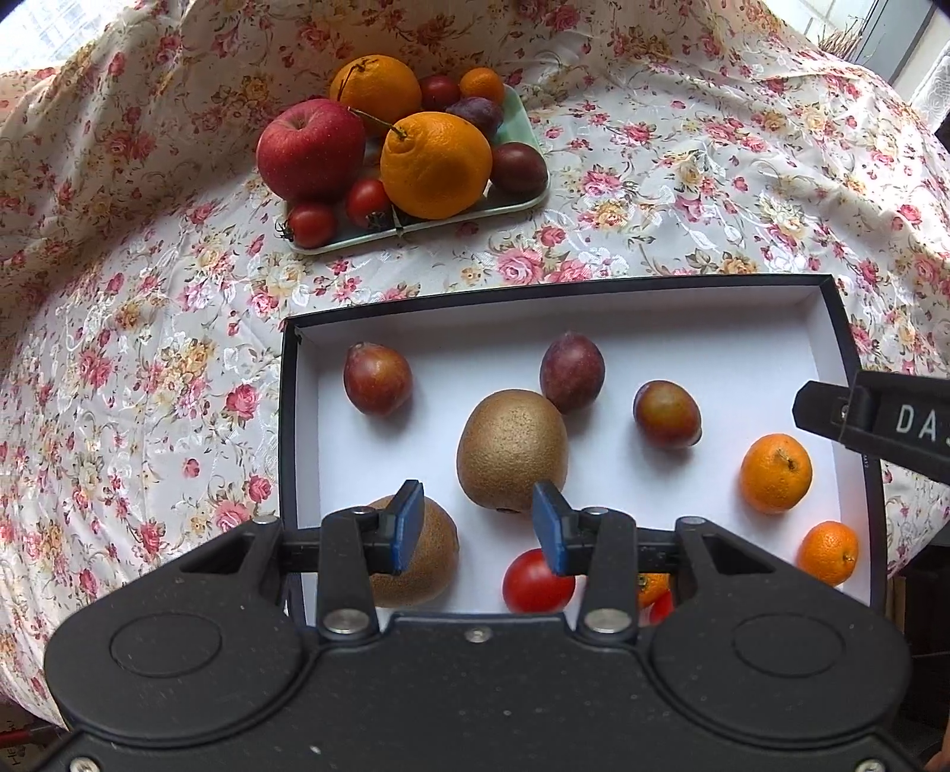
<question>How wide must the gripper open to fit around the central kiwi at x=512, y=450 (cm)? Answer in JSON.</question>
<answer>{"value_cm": 5.2}</answer>
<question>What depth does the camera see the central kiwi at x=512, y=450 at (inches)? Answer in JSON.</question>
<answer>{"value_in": 7.7}</answer>
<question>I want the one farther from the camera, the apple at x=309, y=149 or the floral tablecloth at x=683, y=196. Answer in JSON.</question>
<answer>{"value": "floral tablecloth"}</answer>
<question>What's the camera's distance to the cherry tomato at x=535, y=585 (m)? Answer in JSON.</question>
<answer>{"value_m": 0.193}</answer>
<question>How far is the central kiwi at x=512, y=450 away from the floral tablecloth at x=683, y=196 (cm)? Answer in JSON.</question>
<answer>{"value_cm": 23.1}</answer>
